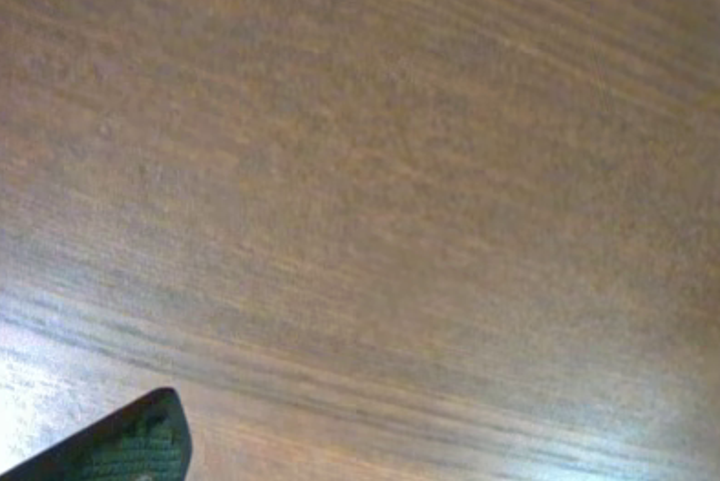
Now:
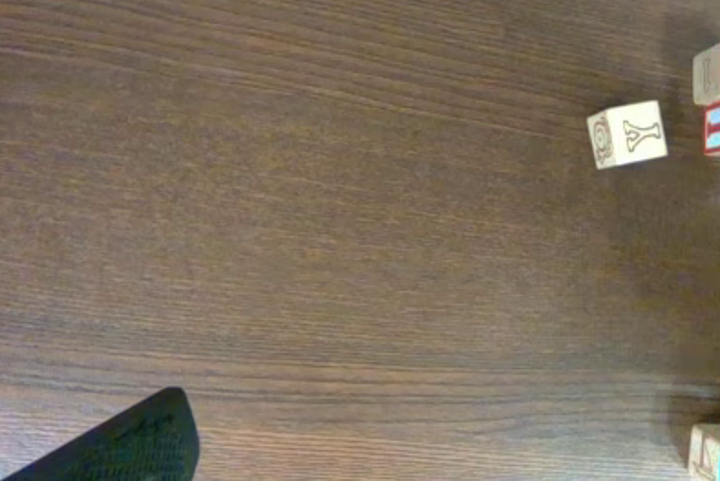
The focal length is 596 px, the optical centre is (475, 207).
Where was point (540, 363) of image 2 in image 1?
[703, 445]
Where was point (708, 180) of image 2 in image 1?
out of view
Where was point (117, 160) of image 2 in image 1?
[233, 87]
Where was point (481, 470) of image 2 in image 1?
out of view
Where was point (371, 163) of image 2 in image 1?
[557, 156]
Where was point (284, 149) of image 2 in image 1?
[449, 114]
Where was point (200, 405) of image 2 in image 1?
[286, 413]
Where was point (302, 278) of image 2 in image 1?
[438, 287]
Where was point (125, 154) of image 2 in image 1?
[243, 81]
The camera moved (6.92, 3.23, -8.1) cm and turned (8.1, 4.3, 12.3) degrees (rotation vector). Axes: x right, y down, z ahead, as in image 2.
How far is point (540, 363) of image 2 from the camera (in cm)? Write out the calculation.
Same point in image 1: (703, 445)
Lens distortion: small
With the camera's turn undone = (703, 445) rotated by (-8.1, -4.3, -12.3) degrees = (721, 487)
Parallax in x = 721 - 540 = 181 px
Pixels from centre = 721 - 475 = 246 px
Depth = (focal length · move right - pixels from centre · move ahead) / parallax = (596 · 6.92 - 246 · (-8.1)) / 181 = (4124.32 - (-1992.6)) / 181 = 6116.92 / 181 = 33.8 cm
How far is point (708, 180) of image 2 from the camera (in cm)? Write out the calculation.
Same point in image 1: out of view, so can't triangulate
Estimated depth ≈ 35.6 cm
